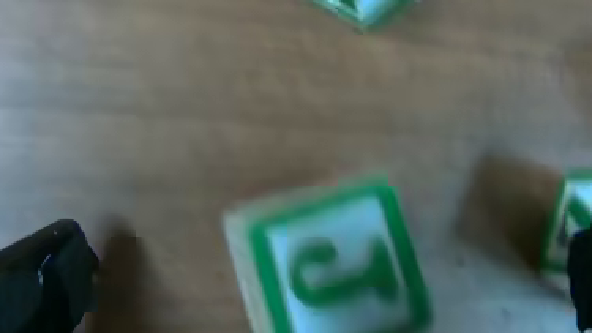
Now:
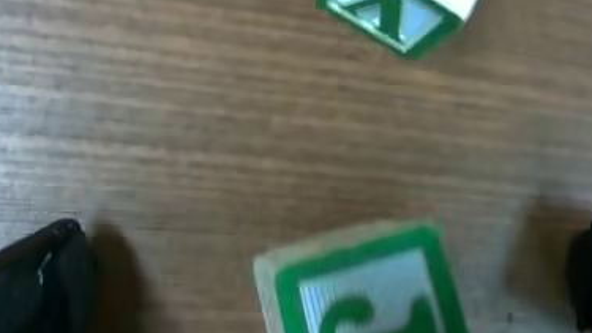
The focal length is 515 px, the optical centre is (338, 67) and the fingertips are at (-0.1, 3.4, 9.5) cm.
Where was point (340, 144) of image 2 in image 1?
[303, 108]
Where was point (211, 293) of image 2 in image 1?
[184, 244]
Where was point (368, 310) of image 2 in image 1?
[332, 258]
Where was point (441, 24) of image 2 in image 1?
out of view
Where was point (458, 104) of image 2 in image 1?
[412, 71]
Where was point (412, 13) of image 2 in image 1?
out of view
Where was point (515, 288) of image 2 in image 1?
[464, 234]
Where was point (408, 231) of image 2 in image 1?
[366, 187]
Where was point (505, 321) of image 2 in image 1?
[456, 264]
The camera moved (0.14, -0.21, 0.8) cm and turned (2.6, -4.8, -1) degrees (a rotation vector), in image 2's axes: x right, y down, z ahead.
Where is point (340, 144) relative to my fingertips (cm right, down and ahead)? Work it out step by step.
In image 1: (303, 108)
Lens distortion: small
With the camera's turn undone = (303, 108) rotated by (-2.6, 4.8, 1) degrees = (345, 131)
Parallax in y = 131 - 144 = -13 px
Pixels from centre = 131 - 67 = 64 px
Depth = (focal length * move down - pixels from centre * move ahead) / parallax = (515 * (-0.21) - 64 * 0.8) / (-13) = (-108.15 - 51.2) / (-13) = -159.35 / (-13) = 12.3 cm
Right of the camera = (x - centre x) * depth / focal length = (340 - 338) * 12.3 / 515 = 0.0 cm
Down from the camera = (y - centre y) * depth / focal length = (144 - 67) * 12.3 / 515 = 1.8 cm
Offset = (right, down, depth) - fingertips = (0.0, 1.8, 12.3) - (-0.1, 3.4, 9.5) = (0.1, -1.6, 2.8) cm
Between the fingers? no
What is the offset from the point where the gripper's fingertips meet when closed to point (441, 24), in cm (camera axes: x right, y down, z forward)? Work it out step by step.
In image 1: out of view, so can't triangulate
Estimated depth ≈ 11.3 cm
Right of the camera = (x - centre x) * depth / focal length = (441 - 338) * 11.3 / 515 = 2.3 cm
Down from the camera = (y - centre y) * depth / focal length = (24 - 67) * 11.3 / 515 = -0.9 cm
Offset = (right, down, depth) - fingertips = (2.3, -0.9, 11.3) - (-0.1, 3.4, 9.5) = (2.4, -4.3, 1.8) cm
Between the fingers? no
